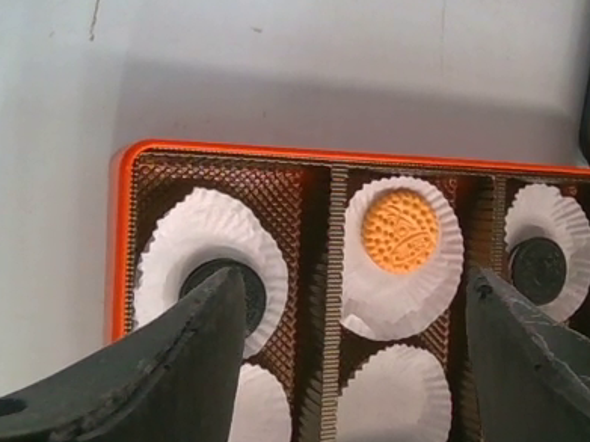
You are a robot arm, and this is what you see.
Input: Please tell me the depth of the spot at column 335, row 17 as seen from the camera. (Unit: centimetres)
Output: The spot at column 335, row 17 sits about 37.7cm away.
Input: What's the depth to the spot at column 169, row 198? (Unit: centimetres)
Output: It's roughly 34.2cm from the lens.
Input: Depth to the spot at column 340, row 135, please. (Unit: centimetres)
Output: Around 38.3cm.
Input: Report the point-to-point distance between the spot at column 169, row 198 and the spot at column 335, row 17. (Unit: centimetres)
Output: I get 14.3cm.
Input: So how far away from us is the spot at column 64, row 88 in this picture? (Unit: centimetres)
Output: Close to 33.0cm.
